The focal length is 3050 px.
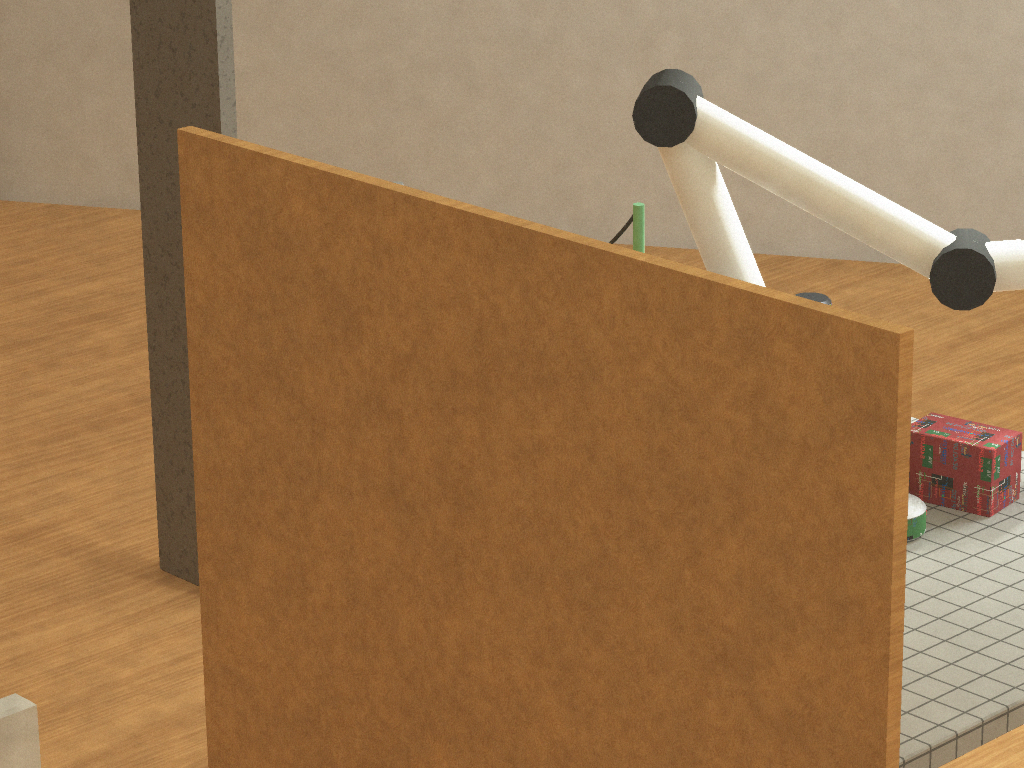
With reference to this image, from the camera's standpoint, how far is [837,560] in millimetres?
2861

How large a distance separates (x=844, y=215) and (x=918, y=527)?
0.41 metres

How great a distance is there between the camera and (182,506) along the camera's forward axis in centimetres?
485.6

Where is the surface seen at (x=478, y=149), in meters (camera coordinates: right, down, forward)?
(-0.073, -0.512, 6.661)

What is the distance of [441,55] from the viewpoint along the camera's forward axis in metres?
6.61

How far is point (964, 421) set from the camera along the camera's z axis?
3.55 m

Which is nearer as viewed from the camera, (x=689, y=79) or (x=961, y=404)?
(x=689, y=79)

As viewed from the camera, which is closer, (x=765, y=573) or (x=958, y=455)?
(x=765, y=573)

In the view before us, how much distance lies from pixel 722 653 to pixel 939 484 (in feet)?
1.99

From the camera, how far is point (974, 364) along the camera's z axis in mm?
5862

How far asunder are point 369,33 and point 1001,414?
179.5 centimetres

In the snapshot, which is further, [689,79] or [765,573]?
[689,79]

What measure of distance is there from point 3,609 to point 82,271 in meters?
1.79

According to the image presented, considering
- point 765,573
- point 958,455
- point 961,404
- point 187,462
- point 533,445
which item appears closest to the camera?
point 765,573

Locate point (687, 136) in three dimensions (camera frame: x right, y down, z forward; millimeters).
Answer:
(210, -296, 3647)

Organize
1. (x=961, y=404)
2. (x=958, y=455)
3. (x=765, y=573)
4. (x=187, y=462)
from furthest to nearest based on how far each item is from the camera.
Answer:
(x=961, y=404) → (x=187, y=462) → (x=958, y=455) → (x=765, y=573)

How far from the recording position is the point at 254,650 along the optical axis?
358.8cm

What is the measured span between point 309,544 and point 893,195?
3.21 metres

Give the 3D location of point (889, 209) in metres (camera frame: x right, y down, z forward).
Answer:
(0.446, -0.206, 3.608)

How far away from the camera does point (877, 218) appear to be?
3.60m

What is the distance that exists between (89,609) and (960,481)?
5.812 feet

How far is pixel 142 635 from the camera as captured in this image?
4.71 metres

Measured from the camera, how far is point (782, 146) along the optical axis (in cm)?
363.8
